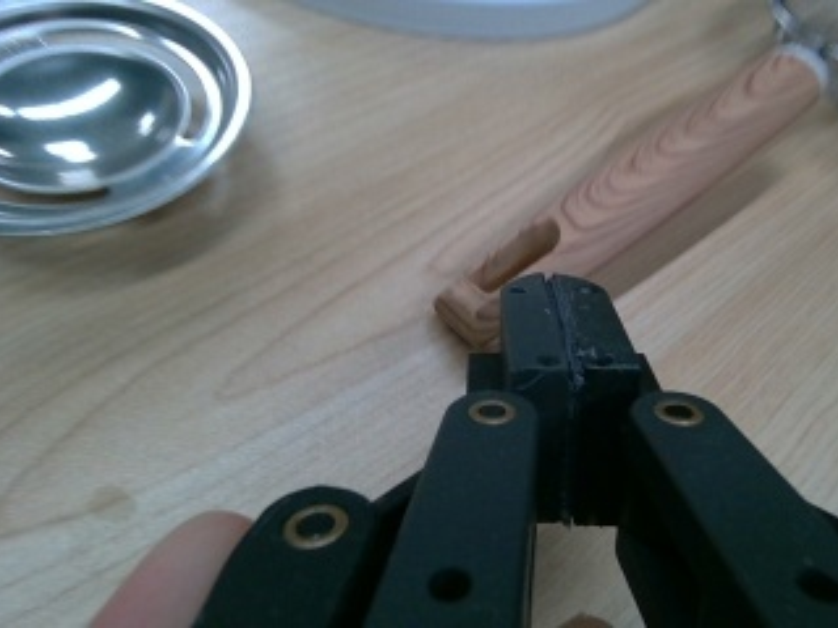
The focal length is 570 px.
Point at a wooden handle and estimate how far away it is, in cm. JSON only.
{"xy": [661, 174], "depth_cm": 13.0}
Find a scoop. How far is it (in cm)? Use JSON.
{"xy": [69, 116], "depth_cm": 11.9}
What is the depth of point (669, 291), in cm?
13.9
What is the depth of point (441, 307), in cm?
12.2
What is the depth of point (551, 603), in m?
0.101
